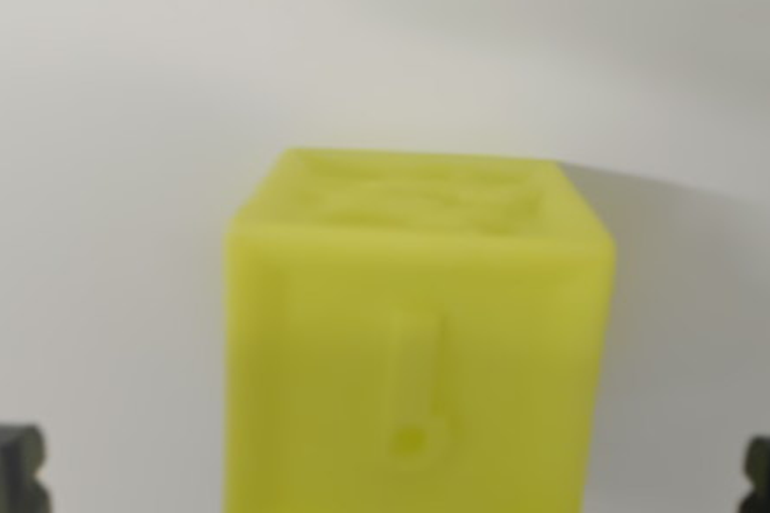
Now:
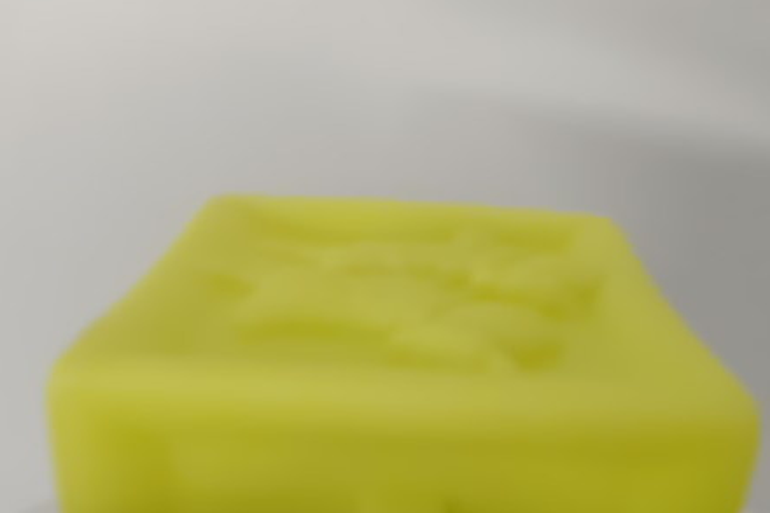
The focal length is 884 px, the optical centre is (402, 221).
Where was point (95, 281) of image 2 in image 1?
[12, 409]
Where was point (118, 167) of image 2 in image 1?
[37, 263]
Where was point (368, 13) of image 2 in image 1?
[367, 57]
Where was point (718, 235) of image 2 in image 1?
out of view
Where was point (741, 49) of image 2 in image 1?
out of view
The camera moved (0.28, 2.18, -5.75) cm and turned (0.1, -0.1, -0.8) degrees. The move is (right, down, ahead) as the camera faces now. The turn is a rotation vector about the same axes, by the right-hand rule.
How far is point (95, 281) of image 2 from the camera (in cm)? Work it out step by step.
In image 1: (12, 409)
Lens distortion: small
Without the rotation = (12, 409) rotated by (-0.1, 0.1, 0.8) degrees = (11, 405)
Parallax in y = 405 - 281 = 124 px
Pixels from centre = 405 - 221 = 184 px
Depth = (focal length * move down - pixels from centre * move ahead) / parallax = (884 * 2.18 - 184 * (-5.75)) / 124 = (1927.12 - (-1058)) / 124 = 2985.12 / 124 = 24.1 cm
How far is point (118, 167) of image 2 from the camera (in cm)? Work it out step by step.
In image 1: (37, 263)
Lens distortion: small
Without the rotation = (37, 263) rotated by (-0.1, 0.1, 0.8) degrees = (38, 259)
Parallax in y = 259 - 167 = 92 px
Pixels from centre = 259 - 221 = 38 px
Depth = (focal length * move down - pixels from centre * move ahead) / parallax = (884 * 2.18 - 38 * (-5.75)) / 92 = (1927.12 - (-218.5)) / 92 = 2145.62 / 92 = 23.3 cm
